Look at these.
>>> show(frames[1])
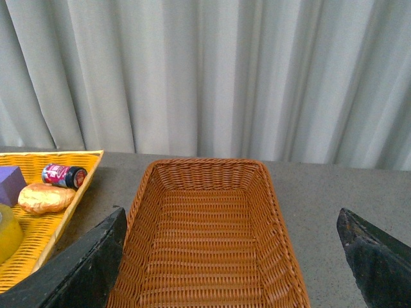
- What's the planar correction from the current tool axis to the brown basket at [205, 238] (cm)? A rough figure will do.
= left by 1, down by 27
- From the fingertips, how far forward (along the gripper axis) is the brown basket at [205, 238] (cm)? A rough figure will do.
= 23
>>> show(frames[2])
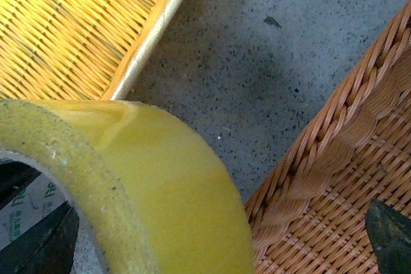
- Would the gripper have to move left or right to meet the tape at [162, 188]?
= left
